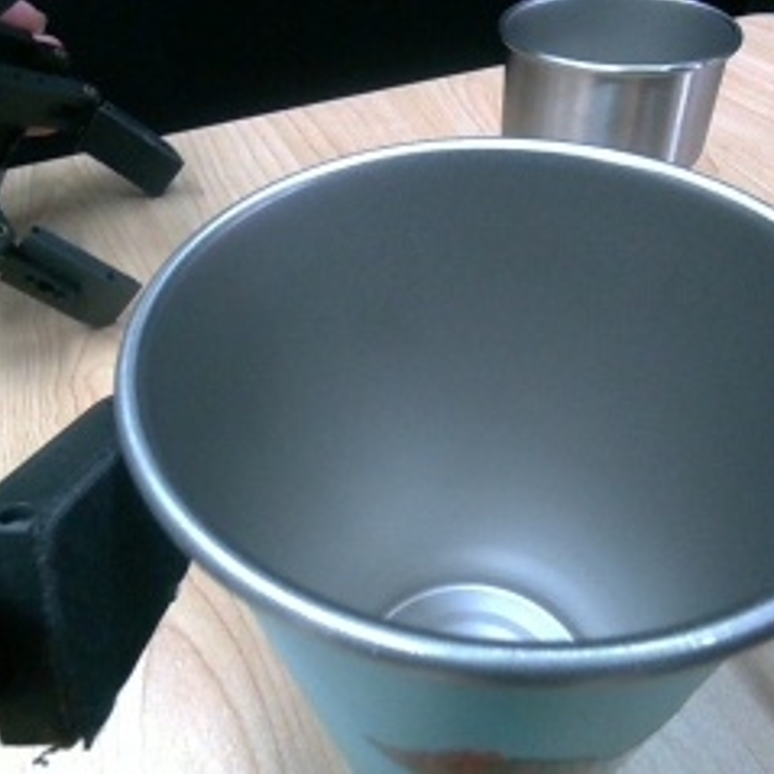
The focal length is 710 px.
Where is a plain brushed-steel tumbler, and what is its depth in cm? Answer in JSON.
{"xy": [636, 46], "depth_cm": 26.1}
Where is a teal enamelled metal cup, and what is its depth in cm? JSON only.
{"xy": [523, 403], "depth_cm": 12.8}
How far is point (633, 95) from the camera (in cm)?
20.8
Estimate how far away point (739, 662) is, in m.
0.162
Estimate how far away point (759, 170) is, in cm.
32.7
